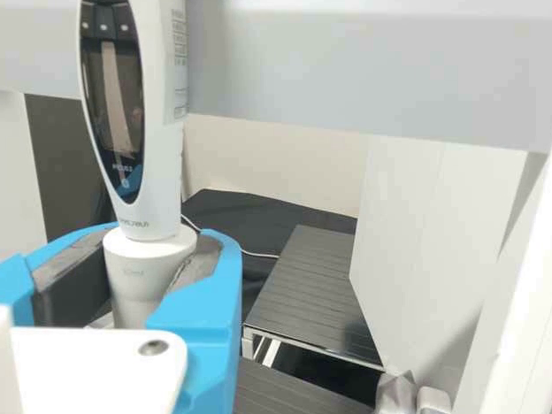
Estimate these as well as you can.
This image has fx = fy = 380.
**Question:** what's the gap in depth from the surface at 116,190 to the surface at 258,202
(in inches) Roughly is fine. Reply in plain English.
**Answer:** Along the viewing axis, the surface at 258,202 lies beyond the surface at 116,190 by 39 inches.

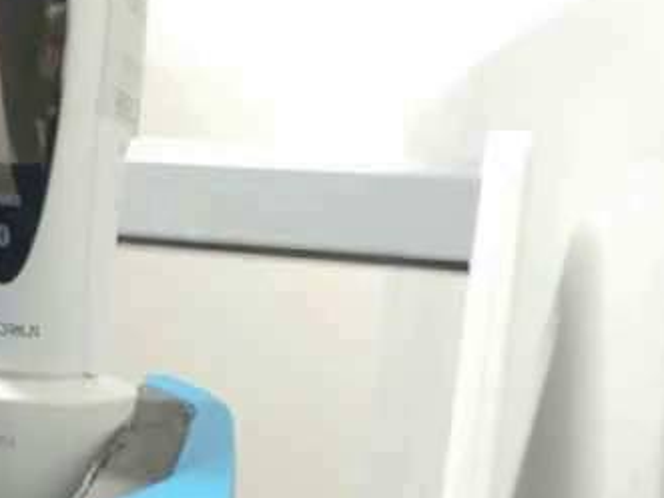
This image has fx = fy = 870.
**Question:** what's the gap in depth from the surface at 604,386 to the surface at 161,310
(in inches) Roughly is fine. Reply in plain English.
**Answer:** Along the viewing axis, the surface at 161,310 lies beyond the surface at 604,386 by 34 inches.

